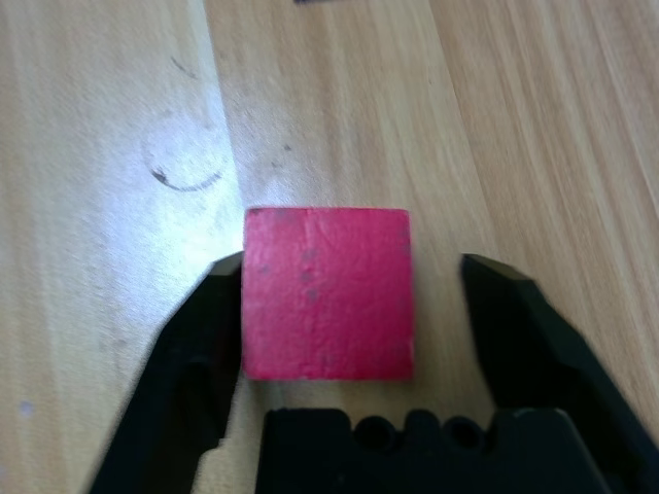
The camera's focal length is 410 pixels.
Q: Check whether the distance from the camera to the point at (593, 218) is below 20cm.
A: yep
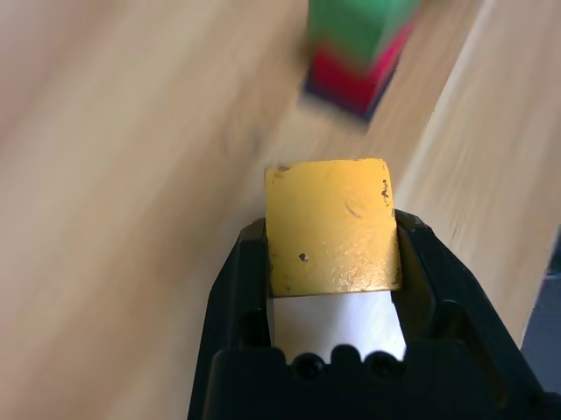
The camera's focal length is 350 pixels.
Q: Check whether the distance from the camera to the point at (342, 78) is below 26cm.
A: yep
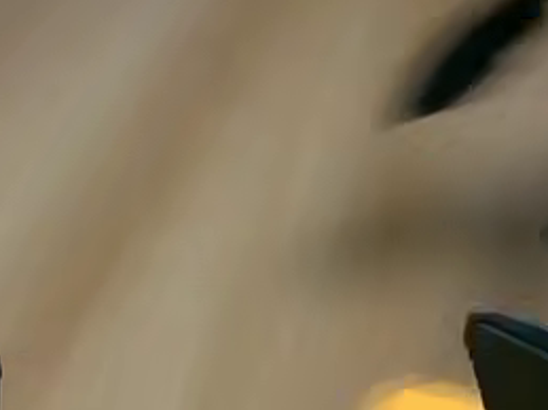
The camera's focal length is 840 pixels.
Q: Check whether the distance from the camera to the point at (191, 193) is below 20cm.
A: nope
